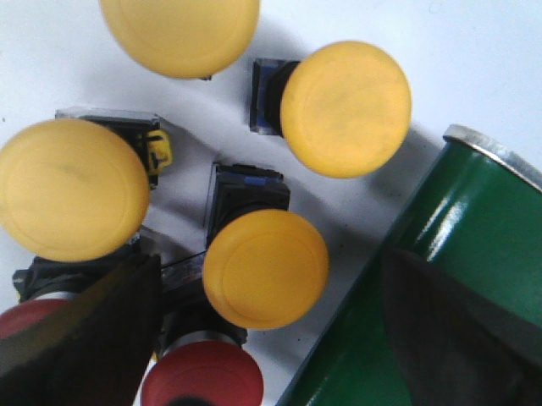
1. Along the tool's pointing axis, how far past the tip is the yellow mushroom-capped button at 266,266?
1.0 cm
